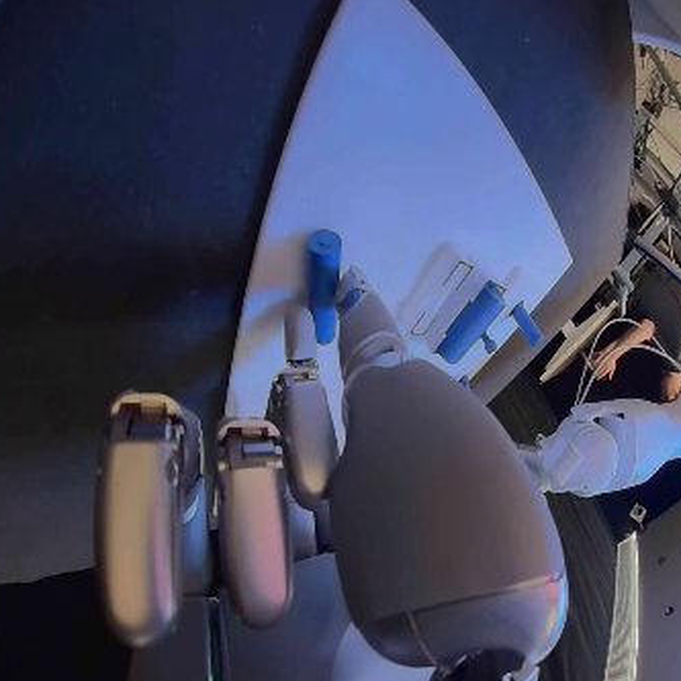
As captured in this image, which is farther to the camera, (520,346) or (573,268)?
(520,346)

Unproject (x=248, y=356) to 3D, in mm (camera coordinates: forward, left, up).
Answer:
(148, 51, -7)

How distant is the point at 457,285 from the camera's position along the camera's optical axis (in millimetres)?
172

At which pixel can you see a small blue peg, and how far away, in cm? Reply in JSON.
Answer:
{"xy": [324, 275], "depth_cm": 12.0}

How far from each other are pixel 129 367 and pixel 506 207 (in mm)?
235

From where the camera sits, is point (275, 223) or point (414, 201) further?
point (414, 201)

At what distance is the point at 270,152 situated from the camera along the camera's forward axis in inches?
3.58

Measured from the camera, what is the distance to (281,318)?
0.142 metres

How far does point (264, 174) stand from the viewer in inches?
3.75

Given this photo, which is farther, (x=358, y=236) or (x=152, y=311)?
(x=358, y=236)

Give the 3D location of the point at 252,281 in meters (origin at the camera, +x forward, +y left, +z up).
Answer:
(0.119, 0.039, 0.022)

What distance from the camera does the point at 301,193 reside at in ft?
0.340

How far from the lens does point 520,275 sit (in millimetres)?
234

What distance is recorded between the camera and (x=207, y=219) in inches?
3.76

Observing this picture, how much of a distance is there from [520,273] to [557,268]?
0.371 ft

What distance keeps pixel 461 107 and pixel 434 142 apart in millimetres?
19

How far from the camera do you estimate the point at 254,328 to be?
0.452 feet

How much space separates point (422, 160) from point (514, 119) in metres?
0.064
